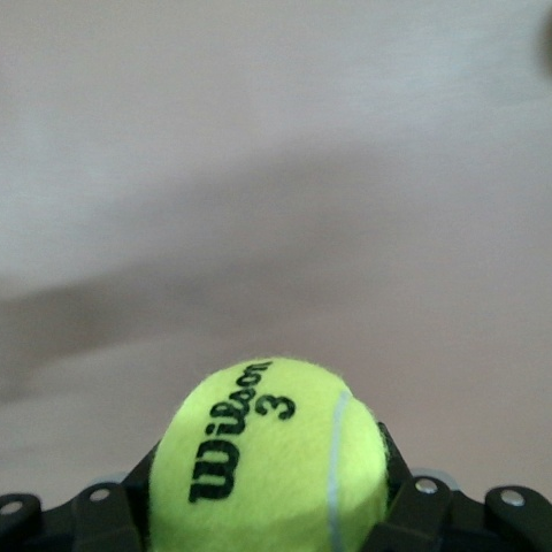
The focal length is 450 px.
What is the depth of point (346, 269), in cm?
41.6
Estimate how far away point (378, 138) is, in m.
0.374
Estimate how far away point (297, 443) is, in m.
0.110
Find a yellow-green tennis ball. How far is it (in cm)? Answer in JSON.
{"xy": [270, 459], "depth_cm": 10.7}
